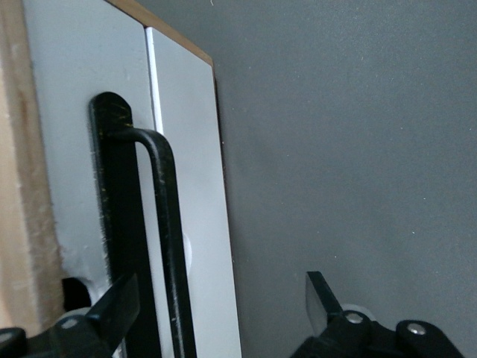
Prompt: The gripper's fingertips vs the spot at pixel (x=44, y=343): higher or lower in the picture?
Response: Higher.

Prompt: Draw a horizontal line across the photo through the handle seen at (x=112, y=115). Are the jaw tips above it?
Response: No.

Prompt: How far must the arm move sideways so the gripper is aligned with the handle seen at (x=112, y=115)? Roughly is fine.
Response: 0.06m left.

